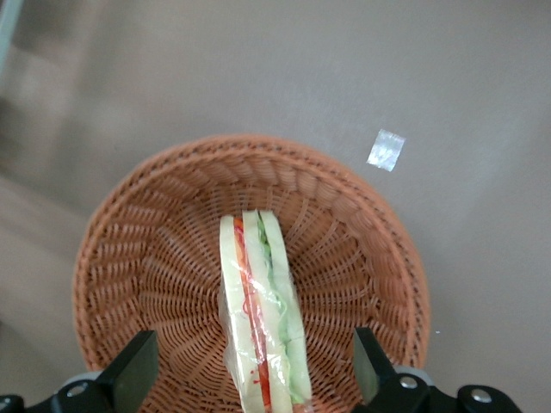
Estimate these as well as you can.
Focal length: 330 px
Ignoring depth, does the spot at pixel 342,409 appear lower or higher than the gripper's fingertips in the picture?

The spot at pixel 342,409 is lower in the picture.

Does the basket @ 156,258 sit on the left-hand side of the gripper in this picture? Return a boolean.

true

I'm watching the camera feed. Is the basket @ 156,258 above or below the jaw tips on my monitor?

The basket @ 156,258 appears above the jaw tips in the picture.

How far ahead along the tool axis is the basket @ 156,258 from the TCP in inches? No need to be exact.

Around 6 inches to go.

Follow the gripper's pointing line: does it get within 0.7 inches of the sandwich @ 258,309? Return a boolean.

false

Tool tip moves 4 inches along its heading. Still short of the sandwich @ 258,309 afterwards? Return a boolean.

false

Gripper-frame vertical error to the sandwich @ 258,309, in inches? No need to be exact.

Shift 1 inch down.

